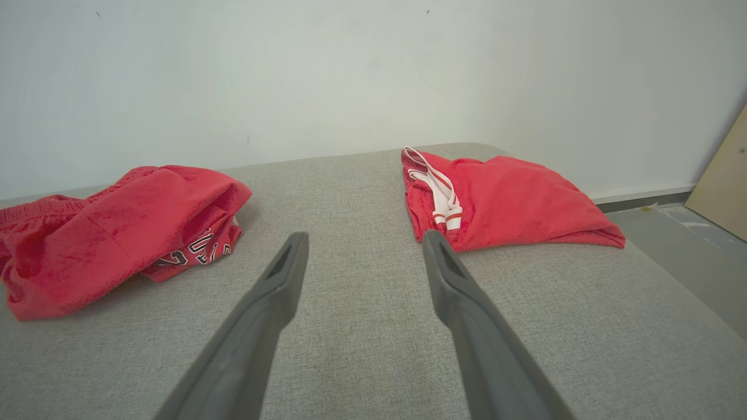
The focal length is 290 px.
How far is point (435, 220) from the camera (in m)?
0.278
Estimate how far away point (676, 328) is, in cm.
20.7
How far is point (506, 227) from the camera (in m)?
0.262
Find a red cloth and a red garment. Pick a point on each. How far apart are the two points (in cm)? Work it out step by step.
Red cloth: pixel (79, 244), depth ≈ 22.0 cm
Red garment: pixel (499, 202), depth ≈ 28.1 cm
Offset in the image plane ≈ 36.3 cm
Depth offset = 28.1 - 22.0 = 6.1 cm
Distance = √(offset in the image plane² + depth offset²) = √(36.3² + 6.1²) = 36.8 cm
